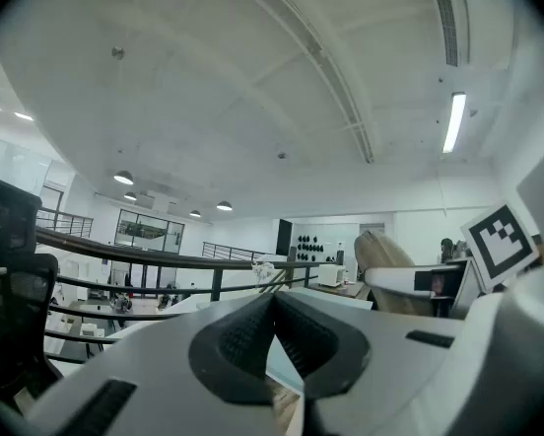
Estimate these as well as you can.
How far away from the viewer does point <371, 144> sit? [metres] Leave out the unit.
2.61
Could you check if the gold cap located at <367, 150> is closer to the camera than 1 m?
can't see any gold cap
Depth difference? point <220, 254> vs. point <380, 196>. [metres] Leave out the unit.
3.67
